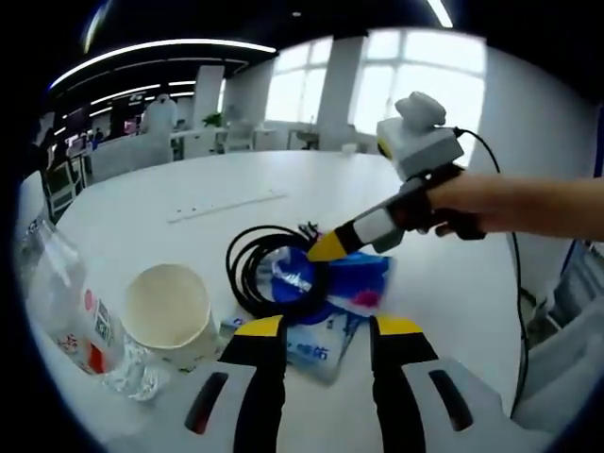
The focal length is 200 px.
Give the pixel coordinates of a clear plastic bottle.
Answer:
(71, 316)

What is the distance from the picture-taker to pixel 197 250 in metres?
0.248

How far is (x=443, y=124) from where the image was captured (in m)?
0.135

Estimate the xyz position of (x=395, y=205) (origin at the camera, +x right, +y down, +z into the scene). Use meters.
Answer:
(0.059, -0.022, 0.152)

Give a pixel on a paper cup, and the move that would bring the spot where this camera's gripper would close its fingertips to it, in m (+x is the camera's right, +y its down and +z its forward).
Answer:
(170,311), offset (-0.121, 0.014, -0.006)

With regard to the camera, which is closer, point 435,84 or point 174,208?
point 174,208

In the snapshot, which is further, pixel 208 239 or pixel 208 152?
pixel 208 152

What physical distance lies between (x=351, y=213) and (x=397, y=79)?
2.472m

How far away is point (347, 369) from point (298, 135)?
3.009m

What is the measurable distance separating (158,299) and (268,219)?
0.262 metres

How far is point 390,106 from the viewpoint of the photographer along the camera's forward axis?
2.041 meters

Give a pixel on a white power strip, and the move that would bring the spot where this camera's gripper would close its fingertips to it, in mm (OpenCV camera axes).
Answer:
(226,206), offset (-194, -104, 253)

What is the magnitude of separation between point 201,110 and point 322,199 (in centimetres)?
507.9

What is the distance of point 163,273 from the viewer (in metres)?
0.110

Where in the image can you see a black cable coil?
(253, 269)

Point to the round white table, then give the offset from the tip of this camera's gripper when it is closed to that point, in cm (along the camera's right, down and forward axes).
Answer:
(444, 311), offset (16.6, 5.6, 9.4)

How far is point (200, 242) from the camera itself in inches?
10.41

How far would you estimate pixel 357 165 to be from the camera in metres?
0.992

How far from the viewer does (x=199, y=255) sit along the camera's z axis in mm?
240

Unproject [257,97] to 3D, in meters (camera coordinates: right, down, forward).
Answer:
(-1.484, -3.068, 3.633)

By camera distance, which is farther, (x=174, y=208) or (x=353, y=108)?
(x=353, y=108)

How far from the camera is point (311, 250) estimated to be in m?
0.198
